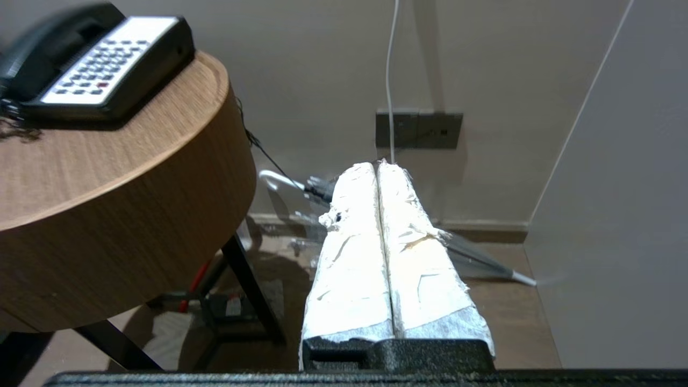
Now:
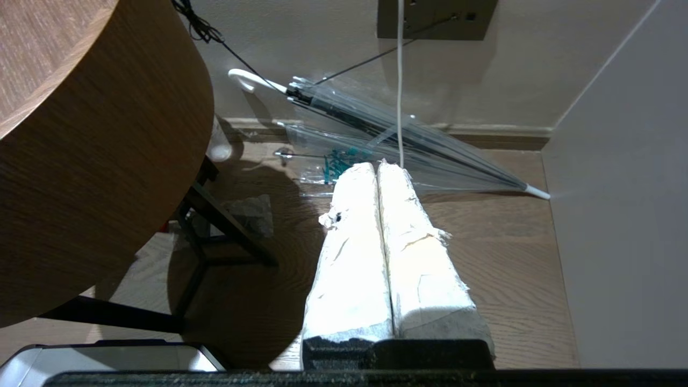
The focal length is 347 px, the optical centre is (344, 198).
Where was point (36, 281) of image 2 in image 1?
[128, 277]
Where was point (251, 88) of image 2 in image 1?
[275, 187]
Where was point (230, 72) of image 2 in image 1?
[261, 173]
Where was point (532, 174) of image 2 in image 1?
[518, 264]
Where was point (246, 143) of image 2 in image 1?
[264, 237]
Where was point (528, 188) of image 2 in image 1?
[514, 274]
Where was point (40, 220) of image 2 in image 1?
[151, 225]
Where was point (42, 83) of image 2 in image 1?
[176, 142]
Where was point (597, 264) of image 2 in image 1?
[582, 336]
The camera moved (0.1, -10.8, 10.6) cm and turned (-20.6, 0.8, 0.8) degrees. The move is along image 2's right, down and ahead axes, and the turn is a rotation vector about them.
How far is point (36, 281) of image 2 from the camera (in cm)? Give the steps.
Match in image 1: (128, 277)
Lens distortion: small
Corrected for the turn = (128, 277) rotated by (20.6, -0.8, -0.8) degrees = (125, 154)
Shift in y = 154 - 281 = -127 px
Pixels from centre = 154 - 198 = -44 px
Depth = (focal length * move down - pixels from centre * move ahead) / shift = (347 * (-10.8) - (-44) * 10.6) / (-127) = (-3747.6 - (-466.4)) / (-127) = -3281.2 / (-127) = 25.8 cm
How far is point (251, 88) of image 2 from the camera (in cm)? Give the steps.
Match in image 1: (275, 187)
Lens distortion: small
Corrected for the turn = (275, 187) rotated by (20.6, -0.8, -0.8) degrees = (263, 56)
Shift in y = 56 - 88 = -32 px
Pixels from centre = 56 - 198 = -142 px
Depth = (focal length * move down - pixels from centre * move ahead) / shift = (347 * (-10.8) - (-142) * 10.6) / (-32) = (-3747.6 - (-1505.2)) / (-32) = -2242.4 / (-32) = 70.1 cm
